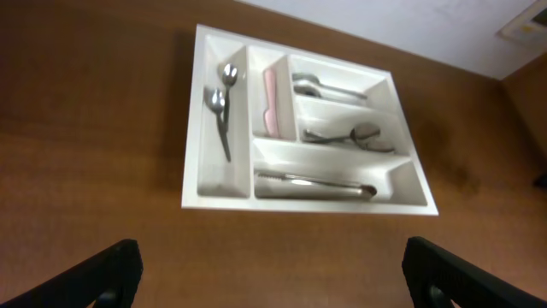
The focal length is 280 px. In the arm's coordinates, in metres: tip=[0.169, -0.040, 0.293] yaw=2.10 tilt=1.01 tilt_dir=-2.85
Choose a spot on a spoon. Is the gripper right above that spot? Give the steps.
Spoon: pixel (215, 102)
Where the gripper would land: (187, 292)
Error right in the picture ≈ 0.001 m
Error up in the picture ≈ 0.285 m
Picture right, in the arm's axes = (cos(yaw), sin(yaw)) = (cos(2.10), sin(2.10)) = (-0.505, 0.863)
Picture up, in the arm's axes = (-sin(yaw), cos(yaw)) = (-0.863, -0.505)
Move = error right * picture right + error up * picture up = 0.001 * (-0.505, 0.863) + 0.285 * (-0.863, -0.505) = (-0.246, -0.143) m
Goal = tip + move = (0.169, -0.040) + (-0.246, -0.143) = (-0.077, -0.183) m
Length of the move = sqrt((-0.246)^2 + (-0.143)^2) = 0.285 m
Lined up (within 0.02 m)? 0.285 >= 0.02, so no
